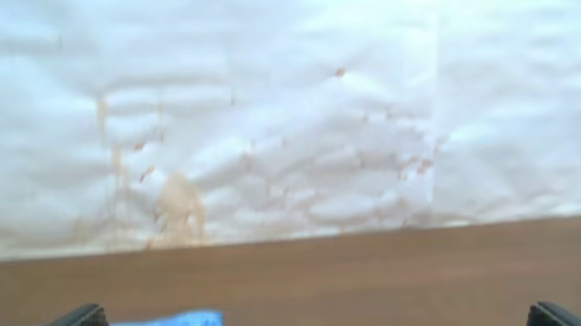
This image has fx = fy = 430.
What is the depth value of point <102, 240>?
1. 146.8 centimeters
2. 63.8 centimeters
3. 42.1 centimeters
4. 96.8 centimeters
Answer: 2
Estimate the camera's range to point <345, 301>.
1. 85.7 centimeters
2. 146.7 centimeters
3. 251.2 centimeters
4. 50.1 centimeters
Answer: 4
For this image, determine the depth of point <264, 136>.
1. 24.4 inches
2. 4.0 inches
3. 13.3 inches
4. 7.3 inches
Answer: 1
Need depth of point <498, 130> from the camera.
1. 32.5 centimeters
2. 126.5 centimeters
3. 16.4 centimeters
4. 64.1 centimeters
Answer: 4
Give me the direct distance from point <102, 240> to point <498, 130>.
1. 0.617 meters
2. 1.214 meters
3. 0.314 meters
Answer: 1
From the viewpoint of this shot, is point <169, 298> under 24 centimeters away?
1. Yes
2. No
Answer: 2
